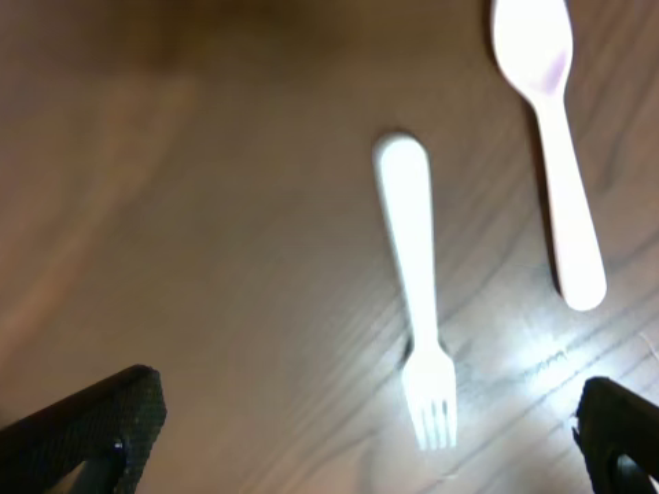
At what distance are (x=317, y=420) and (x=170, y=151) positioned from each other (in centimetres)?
16.1

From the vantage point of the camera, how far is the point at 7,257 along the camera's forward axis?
0.782 ft

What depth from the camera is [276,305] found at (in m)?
0.233

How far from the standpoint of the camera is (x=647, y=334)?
22.0 centimetres

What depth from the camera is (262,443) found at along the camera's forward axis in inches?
10.09

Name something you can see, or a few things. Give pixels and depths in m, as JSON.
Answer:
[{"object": "white spoon", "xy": [549, 137], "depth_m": 0.198}, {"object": "white fork", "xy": [419, 276], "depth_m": 0.221}]

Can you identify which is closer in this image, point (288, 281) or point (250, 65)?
point (250, 65)

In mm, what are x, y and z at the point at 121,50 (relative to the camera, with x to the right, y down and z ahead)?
(-93, -89, 207)

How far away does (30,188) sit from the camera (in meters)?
0.228

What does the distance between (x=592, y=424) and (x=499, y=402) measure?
0.163 m

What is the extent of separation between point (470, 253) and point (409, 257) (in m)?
0.030

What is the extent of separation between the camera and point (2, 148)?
0.734 feet

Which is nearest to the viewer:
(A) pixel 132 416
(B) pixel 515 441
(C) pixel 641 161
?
(A) pixel 132 416

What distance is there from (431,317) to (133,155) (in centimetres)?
16.6

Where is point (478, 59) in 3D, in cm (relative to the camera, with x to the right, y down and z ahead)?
(6.7, -8.4, 19.3)

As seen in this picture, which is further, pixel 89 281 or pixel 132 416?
pixel 89 281

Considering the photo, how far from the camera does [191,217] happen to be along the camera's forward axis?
22.5 centimetres

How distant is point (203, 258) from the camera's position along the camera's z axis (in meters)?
0.230
